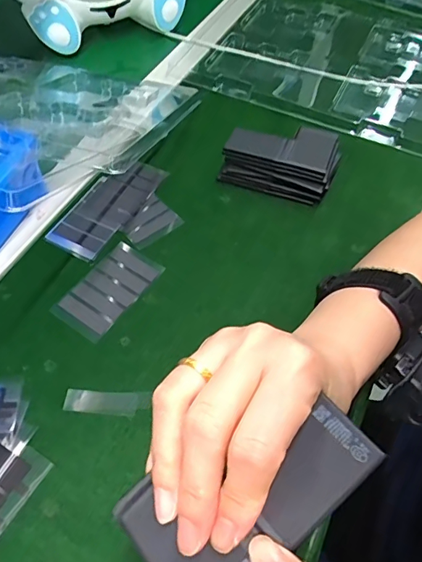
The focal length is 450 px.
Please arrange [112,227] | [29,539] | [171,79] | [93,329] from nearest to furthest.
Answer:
[29,539], [93,329], [112,227], [171,79]

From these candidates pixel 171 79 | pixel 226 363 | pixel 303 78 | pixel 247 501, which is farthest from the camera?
pixel 303 78

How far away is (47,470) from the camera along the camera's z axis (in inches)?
11.51

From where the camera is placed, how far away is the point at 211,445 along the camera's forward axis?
0.16m

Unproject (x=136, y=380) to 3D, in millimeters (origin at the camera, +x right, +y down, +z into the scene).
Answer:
(-54, 72, 326)

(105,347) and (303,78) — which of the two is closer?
(105,347)

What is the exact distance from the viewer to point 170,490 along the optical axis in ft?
0.57

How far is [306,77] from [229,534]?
0.60m

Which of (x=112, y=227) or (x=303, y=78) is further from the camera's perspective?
(x=303, y=78)

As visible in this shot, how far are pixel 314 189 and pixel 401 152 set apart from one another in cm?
14.7

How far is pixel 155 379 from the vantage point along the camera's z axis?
325mm

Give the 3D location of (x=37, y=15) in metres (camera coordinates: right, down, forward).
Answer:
(-0.205, -0.315, 0.533)

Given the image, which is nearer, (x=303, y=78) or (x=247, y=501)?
(x=247, y=501)

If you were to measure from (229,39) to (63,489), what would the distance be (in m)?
0.58

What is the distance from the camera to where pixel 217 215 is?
420 mm

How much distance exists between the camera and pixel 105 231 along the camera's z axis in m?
0.41

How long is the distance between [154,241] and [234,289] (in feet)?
0.29

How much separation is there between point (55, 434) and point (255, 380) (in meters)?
0.19

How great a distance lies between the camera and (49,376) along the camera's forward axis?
0.33 meters

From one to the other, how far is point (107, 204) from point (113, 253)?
2.30 inches

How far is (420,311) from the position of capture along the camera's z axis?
26.9 centimetres

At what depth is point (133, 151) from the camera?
1.400 feet

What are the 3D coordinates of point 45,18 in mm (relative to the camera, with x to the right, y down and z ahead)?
(-196, -312, 534)
